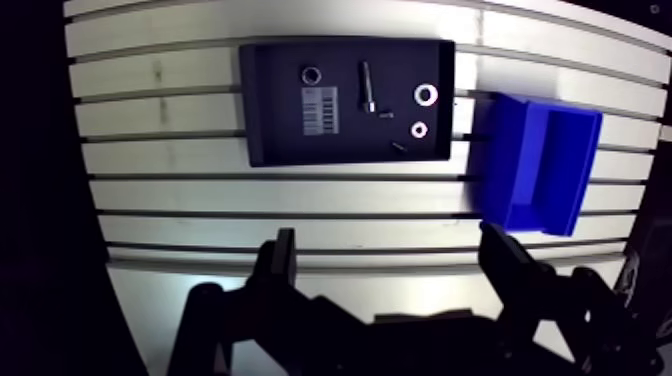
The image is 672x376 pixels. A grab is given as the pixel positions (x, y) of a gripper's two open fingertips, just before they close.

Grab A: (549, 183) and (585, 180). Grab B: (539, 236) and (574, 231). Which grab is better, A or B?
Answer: A

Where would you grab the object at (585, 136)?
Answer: [[546, 117], [550, 85]]

